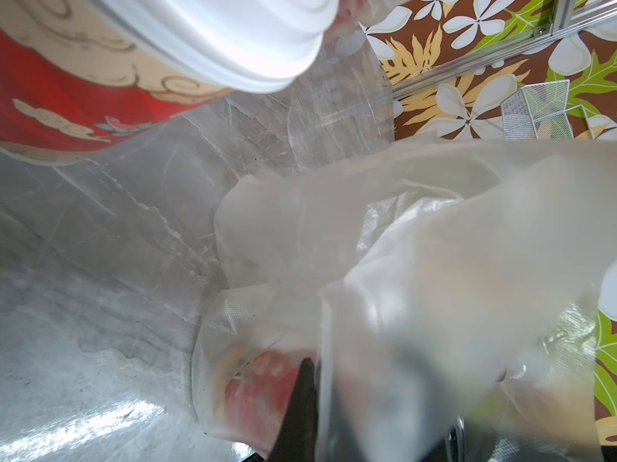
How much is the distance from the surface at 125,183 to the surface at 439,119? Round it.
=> 32 in
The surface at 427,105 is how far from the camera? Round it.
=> 30 in
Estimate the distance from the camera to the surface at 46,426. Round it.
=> 6 in
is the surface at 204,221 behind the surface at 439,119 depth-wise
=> No
